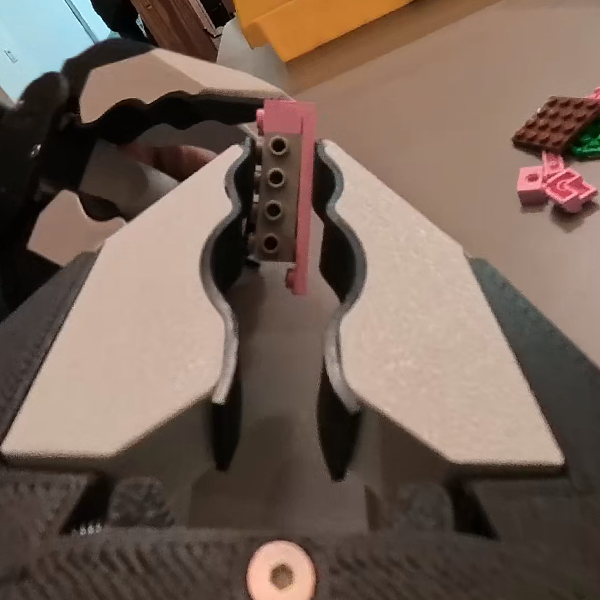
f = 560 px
Looking at this photo, what's the depth of the spot at (429, 118), in metres? No need to be exact.
Answer:
approx. 0.32 metres
In this picture, how far from the camera is the spot at (462, 201), in metres? No need to be exact.
Answer:
approx. 0.26 metres
Estimate the real-world distance between the spot at (596, 172) and the spot at (583, 477). I need it in metres. No need to be exact.
Answer:
approx. 0.21 metres
